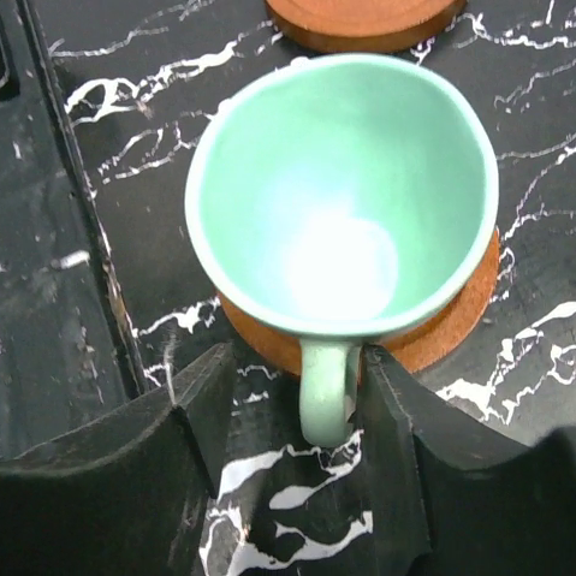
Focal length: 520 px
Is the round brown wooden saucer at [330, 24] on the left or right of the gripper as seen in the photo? right
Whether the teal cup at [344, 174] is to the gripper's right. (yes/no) yes
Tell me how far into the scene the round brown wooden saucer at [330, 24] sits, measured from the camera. 24.9 cm
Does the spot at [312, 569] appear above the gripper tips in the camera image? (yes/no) no
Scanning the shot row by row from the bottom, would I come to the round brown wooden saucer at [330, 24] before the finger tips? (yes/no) no
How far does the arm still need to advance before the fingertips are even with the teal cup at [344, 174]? 7.2 cm
